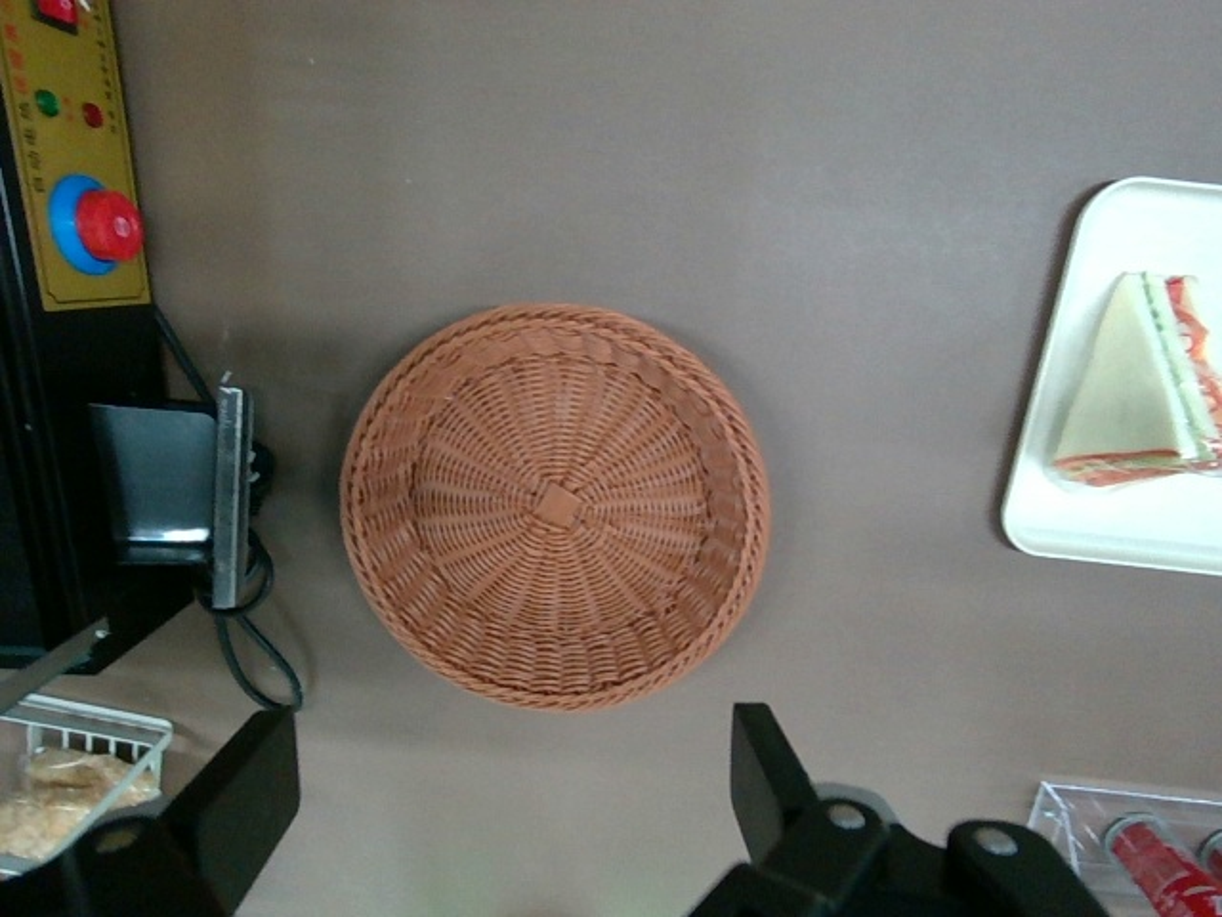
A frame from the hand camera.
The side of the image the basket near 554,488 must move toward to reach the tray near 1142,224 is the right.
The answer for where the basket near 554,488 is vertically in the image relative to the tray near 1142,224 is down.
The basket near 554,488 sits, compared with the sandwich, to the left in the photo.
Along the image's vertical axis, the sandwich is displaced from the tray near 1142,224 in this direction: down.
